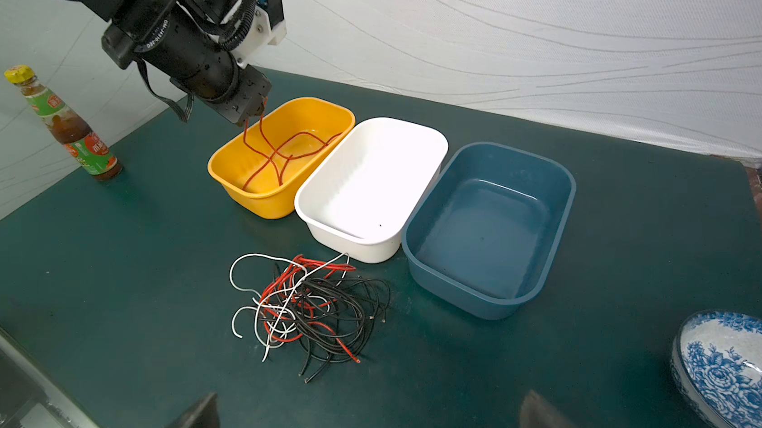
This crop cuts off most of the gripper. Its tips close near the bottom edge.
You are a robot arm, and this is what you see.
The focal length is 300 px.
The gripper-frame vertical offset from the gripper line to the motor comes out to 12.0 cm up.
The approach depth from the fingertips to the motor is about 25.2 cm.
To center on the motor, the arm must translate left.
